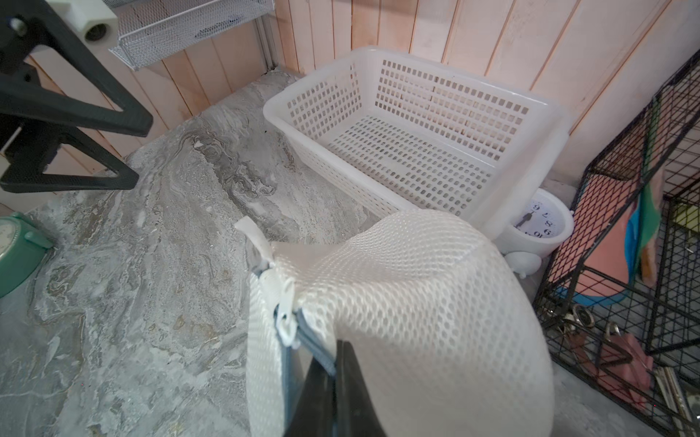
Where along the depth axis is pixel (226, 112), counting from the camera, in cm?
In camera coordinates, pixel (226, 112) has a depth of 58.3 centimeters.
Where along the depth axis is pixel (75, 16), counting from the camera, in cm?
In camera coordinates, pixel (75, 16) has a depth of 12.9 centimeters.
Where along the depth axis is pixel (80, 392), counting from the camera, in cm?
In camera coordinates, pixel (80, 392) has a depth of 26.8 centimeters.
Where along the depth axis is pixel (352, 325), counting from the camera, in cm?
In camera coordinates, pixel (352, 325) has a depth of 9.4 centimeters.
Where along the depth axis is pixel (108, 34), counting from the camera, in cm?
In camera coordinates, pixel (108, 34) has a depth of 14.5 centimeters.
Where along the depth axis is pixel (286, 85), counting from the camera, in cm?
In camera coordinates, pixel (286, 85) has a depth of 62.9 centimeters.
